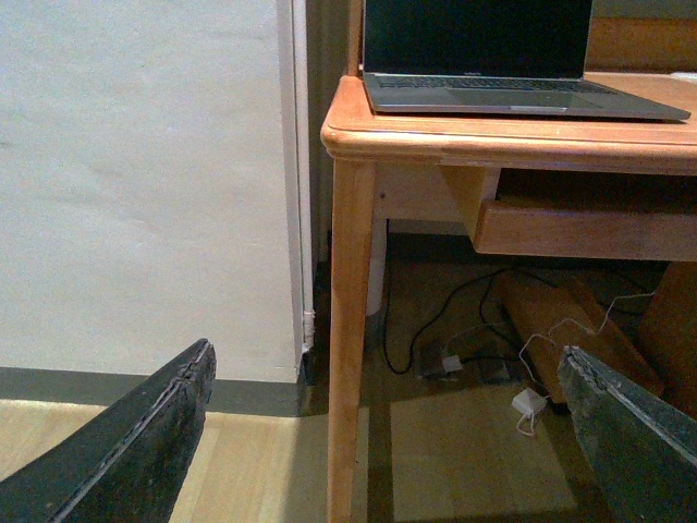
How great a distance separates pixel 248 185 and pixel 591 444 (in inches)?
26.81

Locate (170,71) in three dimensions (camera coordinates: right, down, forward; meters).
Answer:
(-0.255, -0.282, 0.619)

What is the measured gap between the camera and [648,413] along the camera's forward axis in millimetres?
76

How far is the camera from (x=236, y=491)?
0.846 m

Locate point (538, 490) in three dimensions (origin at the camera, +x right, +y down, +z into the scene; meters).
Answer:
(0.380, 0.445, 0.859)

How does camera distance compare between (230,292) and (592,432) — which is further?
(230,292)

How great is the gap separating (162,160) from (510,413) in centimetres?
91.5

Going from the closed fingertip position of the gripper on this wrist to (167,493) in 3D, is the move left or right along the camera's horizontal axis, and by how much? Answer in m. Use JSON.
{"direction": "left", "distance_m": 0.043}

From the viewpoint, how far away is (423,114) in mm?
396

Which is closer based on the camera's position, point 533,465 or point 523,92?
point 523,92

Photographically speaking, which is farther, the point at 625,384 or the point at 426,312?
the point at 426,312

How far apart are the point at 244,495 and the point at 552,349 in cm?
79.7

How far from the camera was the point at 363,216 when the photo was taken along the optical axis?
40.4 cm

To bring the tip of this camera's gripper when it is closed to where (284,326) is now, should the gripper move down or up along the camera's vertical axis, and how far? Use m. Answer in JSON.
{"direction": "down", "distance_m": 0.097}

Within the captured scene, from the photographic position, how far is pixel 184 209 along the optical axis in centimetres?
73.4

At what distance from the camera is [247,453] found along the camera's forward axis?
917mm

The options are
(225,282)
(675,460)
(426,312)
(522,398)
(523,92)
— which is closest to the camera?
(675,460)

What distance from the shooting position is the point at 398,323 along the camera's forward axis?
1305mm

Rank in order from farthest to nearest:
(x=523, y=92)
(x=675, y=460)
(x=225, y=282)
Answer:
1. (x=225, y=282)
2. (x=523, y=92)
3. (x=675, y=460)

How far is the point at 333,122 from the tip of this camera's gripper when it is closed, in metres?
0.304

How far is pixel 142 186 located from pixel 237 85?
0.237 metres

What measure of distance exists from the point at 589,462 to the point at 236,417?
3.289ft

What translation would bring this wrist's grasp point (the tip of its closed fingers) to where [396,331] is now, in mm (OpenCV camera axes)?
(135, 166, 1173)

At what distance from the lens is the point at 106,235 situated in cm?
76.3

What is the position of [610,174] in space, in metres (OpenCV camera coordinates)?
(0.254, -0.090, 0.417)

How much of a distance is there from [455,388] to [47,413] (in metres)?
0.964

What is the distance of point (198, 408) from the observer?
0.091 metres
